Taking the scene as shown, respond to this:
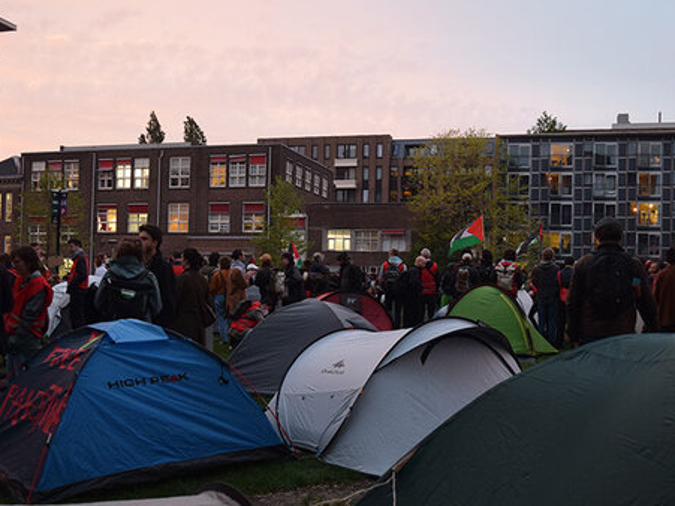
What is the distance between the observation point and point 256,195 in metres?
55.5

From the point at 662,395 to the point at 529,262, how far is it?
43.8 m

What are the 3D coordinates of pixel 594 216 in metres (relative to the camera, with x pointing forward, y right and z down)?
(60.49, 21.20, -3.00)

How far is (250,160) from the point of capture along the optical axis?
5594cm

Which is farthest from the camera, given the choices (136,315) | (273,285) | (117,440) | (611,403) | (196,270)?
(273,285)

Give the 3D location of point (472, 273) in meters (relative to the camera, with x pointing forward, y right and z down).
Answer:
(14.15, 2.60, 0.39)

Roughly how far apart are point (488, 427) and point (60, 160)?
61671mm

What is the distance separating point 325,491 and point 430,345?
4.97 feet

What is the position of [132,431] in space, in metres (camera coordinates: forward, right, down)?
(5.89, -1.65, 1.44)

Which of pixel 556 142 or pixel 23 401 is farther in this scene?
pixel 556 142

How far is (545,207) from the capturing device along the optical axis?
6163 cm

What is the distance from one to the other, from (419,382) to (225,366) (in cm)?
174

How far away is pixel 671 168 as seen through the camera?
60.2 m

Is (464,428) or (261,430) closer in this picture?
(464,428)

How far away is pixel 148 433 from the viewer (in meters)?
5.97

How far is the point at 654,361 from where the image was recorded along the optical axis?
314 centimetres

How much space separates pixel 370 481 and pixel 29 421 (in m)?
2.86

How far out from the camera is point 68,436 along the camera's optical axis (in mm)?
5610

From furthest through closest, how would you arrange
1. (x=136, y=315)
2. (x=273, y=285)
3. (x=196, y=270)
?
(x=273, y=285)
(x=196, y=270)
(x=136, y=315)

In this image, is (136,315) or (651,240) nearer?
(136,315)

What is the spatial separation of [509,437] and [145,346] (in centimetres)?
379

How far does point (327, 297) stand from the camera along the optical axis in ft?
41.9

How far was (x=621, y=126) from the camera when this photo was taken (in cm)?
6499
